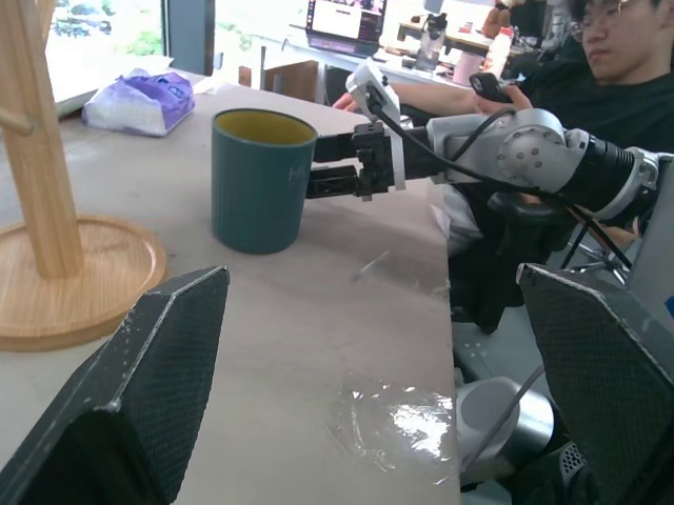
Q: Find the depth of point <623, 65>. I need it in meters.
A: 0.837 meters
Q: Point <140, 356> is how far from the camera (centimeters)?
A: 6.0 centimeters
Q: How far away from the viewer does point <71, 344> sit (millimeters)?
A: 230 millimeters
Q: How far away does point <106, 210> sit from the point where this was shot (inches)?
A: 13.5 inches
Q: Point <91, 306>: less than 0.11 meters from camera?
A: no
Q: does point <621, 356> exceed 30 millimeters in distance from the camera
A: yes
